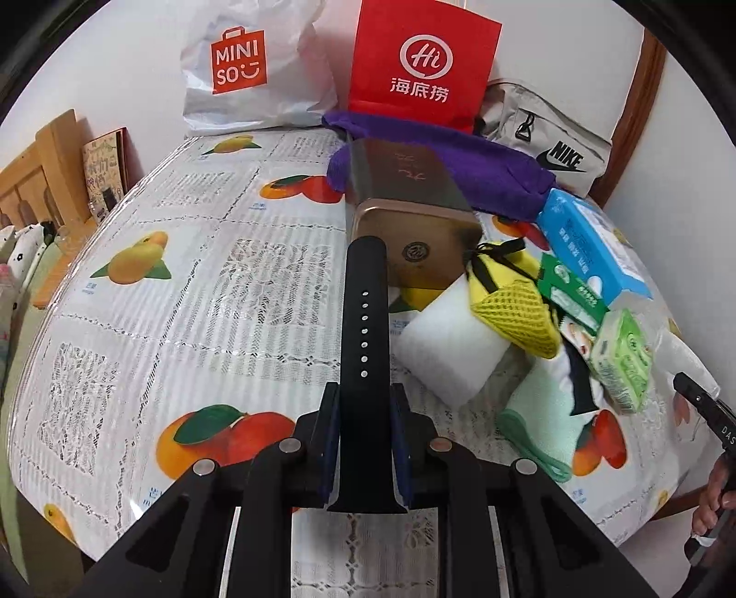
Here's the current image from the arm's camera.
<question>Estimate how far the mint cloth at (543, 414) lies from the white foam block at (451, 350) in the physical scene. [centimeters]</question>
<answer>8.3</answer>
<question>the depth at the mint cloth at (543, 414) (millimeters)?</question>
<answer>145</answer>
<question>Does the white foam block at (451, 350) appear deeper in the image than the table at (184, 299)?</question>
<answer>no</answer>
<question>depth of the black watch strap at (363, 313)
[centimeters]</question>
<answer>12.9</answer>
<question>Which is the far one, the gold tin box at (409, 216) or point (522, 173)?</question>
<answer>point (522, 173)</answer>
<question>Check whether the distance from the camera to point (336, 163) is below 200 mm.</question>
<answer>no</answer>
